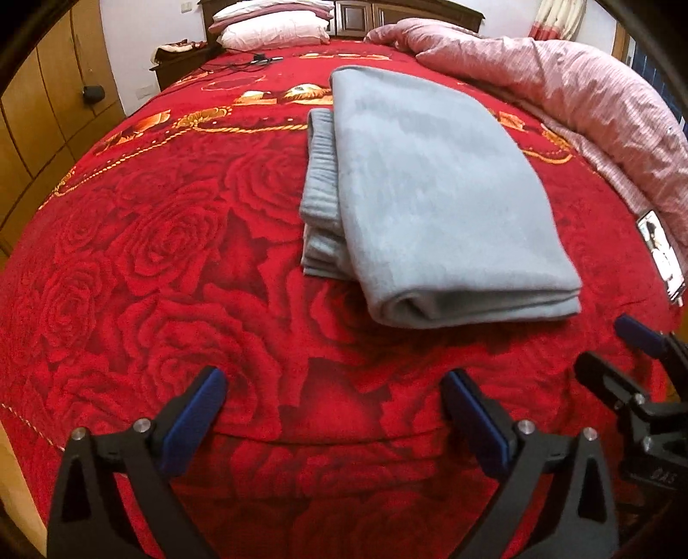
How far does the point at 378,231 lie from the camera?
88 mm

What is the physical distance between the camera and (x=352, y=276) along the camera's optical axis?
0.384 feet

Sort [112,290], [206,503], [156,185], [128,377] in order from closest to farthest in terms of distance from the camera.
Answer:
[206,503] → [128,377] → [112,290] → [156,185]

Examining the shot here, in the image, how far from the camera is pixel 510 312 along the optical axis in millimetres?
93

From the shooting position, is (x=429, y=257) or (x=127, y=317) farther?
(x=127, y=317)

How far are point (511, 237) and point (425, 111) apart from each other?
0.102 m

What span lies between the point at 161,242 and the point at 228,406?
104 millimetres

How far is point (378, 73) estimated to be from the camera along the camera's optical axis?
0.479ft

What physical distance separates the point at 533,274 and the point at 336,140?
11.3 centimetres

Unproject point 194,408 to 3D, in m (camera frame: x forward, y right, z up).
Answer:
(0.076, -0.048, -0.040)

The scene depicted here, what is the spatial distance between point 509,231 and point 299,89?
1.133ft

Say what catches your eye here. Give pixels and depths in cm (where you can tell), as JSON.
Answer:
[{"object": "pink quilt", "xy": [592, 107]}, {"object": "red rose bedspread", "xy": [164, 241], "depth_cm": 13.2}, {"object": "pants", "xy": [433, 194], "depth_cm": 10.5}]

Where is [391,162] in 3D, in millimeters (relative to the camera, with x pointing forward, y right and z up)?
(108, 27, 60)

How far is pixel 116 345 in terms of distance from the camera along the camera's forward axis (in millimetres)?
100

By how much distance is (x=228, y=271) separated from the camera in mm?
122

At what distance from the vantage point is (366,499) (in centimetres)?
8.1

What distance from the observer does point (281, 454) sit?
0.089m

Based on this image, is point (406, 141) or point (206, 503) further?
point (406, 141)
